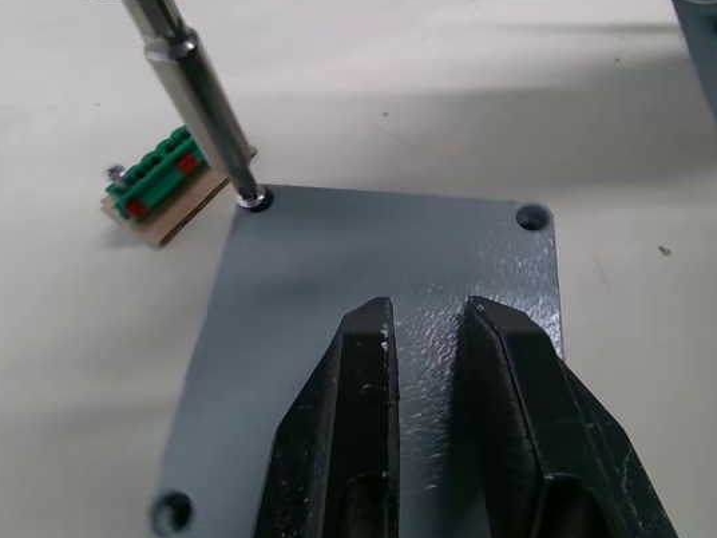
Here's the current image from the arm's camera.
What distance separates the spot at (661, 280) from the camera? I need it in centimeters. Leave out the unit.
16.8
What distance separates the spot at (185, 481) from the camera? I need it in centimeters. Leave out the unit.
9.5
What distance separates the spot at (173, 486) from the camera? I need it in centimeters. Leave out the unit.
9.7
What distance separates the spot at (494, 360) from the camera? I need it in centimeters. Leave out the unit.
7.7
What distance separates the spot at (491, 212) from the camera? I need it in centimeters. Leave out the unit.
11.2
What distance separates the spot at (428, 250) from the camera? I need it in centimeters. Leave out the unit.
10.8
